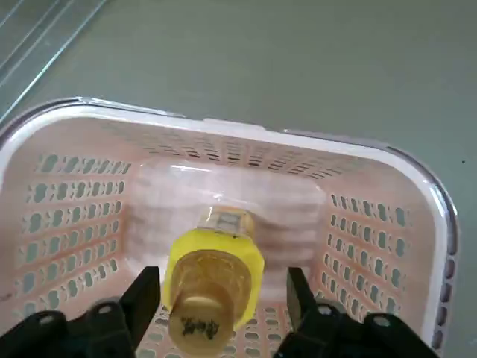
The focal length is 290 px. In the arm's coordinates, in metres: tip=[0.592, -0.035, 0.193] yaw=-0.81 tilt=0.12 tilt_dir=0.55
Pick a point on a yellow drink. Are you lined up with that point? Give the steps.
Yellow drink: pixel (215, 280)
Where the gripper would land: (224, 276)
Gap right in the picture ≈ -0.004 m
Gap up in the picture ≈ 0.003 m
Picture right, in the arm's axes = (cos(yaw), sin(yaw)) = (cos(-0.81), sin(-0.81)) = (0.689, -0.724)
Picture up, in the arm's axes = (-sin(yaw), cos(yaw)) = (0.724, 0.689)
Move = gap right × picture right + gap up × picture up = -0.004 × (0.689, -0.724) + 0.003 × (0.724, 0.689) = (-0.001, 0.005) m
Goal = tip + move = (0.592, -0.035) + (-0.001, 0.005) = (0.591, -0.030) m
Length of the move = √((-0.001)² + 0.005²) = 0.005 m
Lined up (within 0.02 m)? 0.005 < 0.02, so yes
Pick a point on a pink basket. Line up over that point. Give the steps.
Pink basket: pixel (387, 159)
Where the gripper would land: (224, 276)
Gap right in the picture ≈ 0.100 m
Gap up in the picture ≈ 0.065 m
Picture right, in the arm's axes = (cos(yaw), sin(yaw)) = (cos(-0.81), sin(-0.81)) = (0.689, -0.724)
Picture up, in the arm's axes = (-sin(yaw), cos(yaw)) = (0.724, 0.689)
Move = gap right × picture right + gap up × picture up = 0.100 × (0.689, -0.724) + 0.065 × (0.724, 0.689) = (0.116, -0.028) m
Goal = tip + move = (0.592, -0.035) + (0.116, -0.028) = (0.708, -0.063) m
Length of the move = √(0.116² + (-0.028)²) = 0.119 m
Lined up to begin with (within 0.02 m)? 0.119 ≥ 0.02, so no
